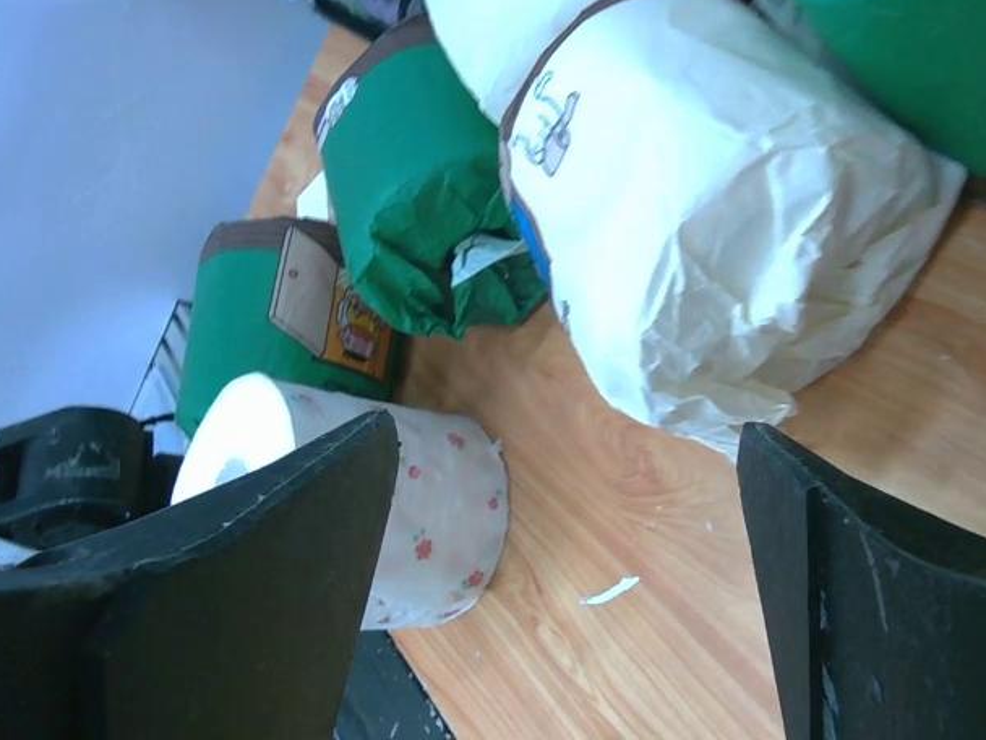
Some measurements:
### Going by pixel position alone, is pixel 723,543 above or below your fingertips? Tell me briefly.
In the camera image, pixel 723,543 is below the fingertips.

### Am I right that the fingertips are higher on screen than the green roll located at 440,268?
No.

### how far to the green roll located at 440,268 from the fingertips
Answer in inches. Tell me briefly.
7.6 in away.

